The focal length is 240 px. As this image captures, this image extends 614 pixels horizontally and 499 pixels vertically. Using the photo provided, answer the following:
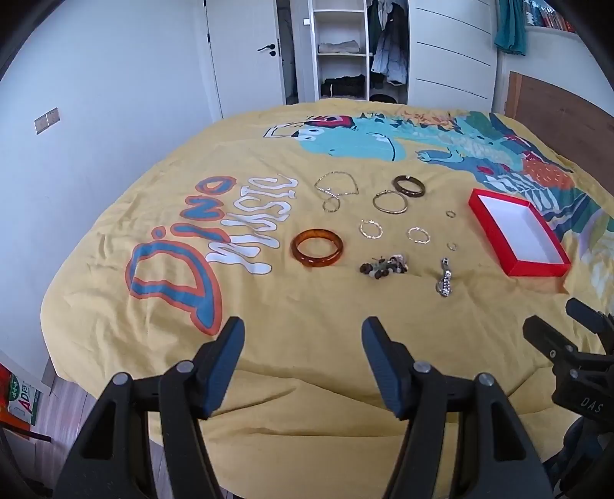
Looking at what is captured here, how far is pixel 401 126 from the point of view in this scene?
772 millimetres

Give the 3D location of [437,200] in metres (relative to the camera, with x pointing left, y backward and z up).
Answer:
(-0.282, -0.428, 0.123)

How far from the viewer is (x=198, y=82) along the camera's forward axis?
1.667 meters

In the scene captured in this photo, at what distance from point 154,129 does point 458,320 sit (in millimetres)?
2059

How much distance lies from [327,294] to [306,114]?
96.8 centimetres

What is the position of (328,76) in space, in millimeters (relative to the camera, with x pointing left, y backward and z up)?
(-212, -1560, 1545)

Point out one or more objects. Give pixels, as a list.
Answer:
- white door [246, 50]
- beaded bracelet [384, 266]
- amber bangle [317, 248]
- dark bangle [409, 186]
- empty red box [518, 232]
- chain [337, 183]

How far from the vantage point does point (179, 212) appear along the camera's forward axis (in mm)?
439

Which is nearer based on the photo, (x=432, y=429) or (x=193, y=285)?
(x=432, y=429)

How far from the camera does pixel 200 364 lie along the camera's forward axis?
0.242 ft

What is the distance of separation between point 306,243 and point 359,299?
0.119m

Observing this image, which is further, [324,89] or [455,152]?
[324,89]

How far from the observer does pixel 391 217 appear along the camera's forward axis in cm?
39.3

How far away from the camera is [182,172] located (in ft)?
1.981

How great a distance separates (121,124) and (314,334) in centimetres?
177.3

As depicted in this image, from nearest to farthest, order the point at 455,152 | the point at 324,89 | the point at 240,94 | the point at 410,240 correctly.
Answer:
the point at 410,240 < the point at 455,152 < the point at 324,89 < the point at 240,94

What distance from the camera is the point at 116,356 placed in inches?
8.68

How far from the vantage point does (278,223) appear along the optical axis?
1.267 ft
